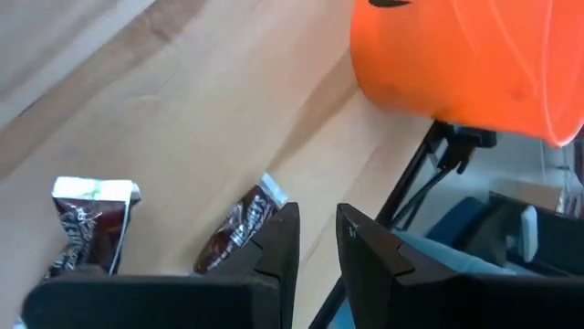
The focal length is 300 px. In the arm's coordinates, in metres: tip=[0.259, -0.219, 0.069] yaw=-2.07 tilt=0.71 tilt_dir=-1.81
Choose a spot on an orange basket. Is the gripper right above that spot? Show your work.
Orange basket: pixel (469, 62)
Spot straight below the gripper: (223, 180)
Error right in the image ≈ 0.085 m
Error up in the image ≈ 0.063 m
Image right, in the arm's axes = (cos(yaw), sin(yaw)) = (cos(-2.07), sin(-2.07)) = (-0.479, -0.878)
Image up, in the arm's axes = (-sin(yaw), cos(yaw)) = (0.878, -0.479)
Move = error right × image right + error up × image up = 0.085 × (-0.479, -0.878) + 0.063 × (0.878, -0.479) = (0.015, -0.105) m
New position = tip + move = (0.259, -0.219) + (0.015, -0.105) = (0.274, -0.324) m
Length of the move = √(0.015² + (-0.105)²) = 0.106 m
Lined up (within 0.02 m)? 0.106 ≥ 0.02, so no
